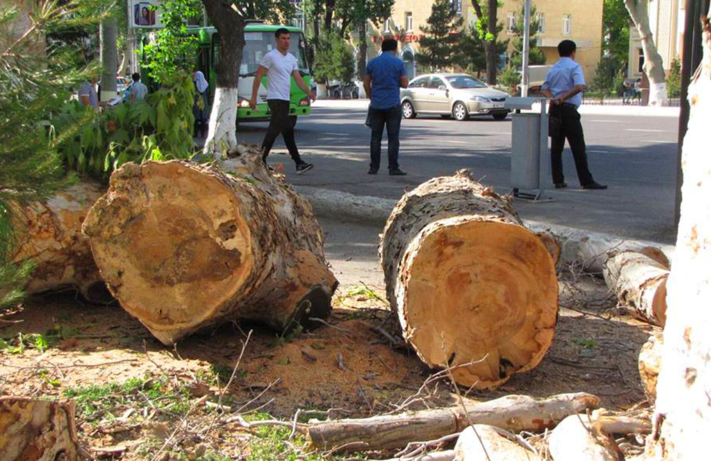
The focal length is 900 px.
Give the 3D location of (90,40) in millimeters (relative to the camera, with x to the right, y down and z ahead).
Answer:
(-1215, -871, 4145)

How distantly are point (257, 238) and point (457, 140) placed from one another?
50.8 feet

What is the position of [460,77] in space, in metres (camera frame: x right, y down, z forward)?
(3.43, -5.02, 29.61)

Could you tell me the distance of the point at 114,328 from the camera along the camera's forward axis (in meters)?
5.31

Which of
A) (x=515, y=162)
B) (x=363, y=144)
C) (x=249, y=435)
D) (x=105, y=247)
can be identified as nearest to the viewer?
(x=249, y=435)

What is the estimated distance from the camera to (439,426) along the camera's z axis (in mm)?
3652

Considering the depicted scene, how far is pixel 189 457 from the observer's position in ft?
11.4

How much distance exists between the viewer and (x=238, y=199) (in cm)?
441

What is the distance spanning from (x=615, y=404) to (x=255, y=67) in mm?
20694

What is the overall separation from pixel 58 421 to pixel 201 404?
0.84m

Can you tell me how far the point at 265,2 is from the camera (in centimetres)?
5538

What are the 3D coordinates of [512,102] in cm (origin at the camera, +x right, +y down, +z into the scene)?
(167, -136, 963)

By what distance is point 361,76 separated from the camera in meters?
64.8

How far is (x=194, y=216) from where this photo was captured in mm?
4402

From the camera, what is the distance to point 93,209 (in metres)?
4.45

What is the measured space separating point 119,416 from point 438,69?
63492mm

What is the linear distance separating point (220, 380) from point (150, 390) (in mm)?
349

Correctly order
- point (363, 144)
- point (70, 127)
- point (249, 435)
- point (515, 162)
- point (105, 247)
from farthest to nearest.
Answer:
1. point (363, 144)
2. point (515, 162)
3. point (105, 247)
4. point (249, 435)
5. point (70, 127)

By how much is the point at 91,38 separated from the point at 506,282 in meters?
2.23

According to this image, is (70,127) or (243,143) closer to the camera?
(70,127)

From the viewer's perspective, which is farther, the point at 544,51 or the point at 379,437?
the point at 544,51

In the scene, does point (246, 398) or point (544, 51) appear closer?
point (246, 398)

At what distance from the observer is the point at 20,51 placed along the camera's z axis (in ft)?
9.20
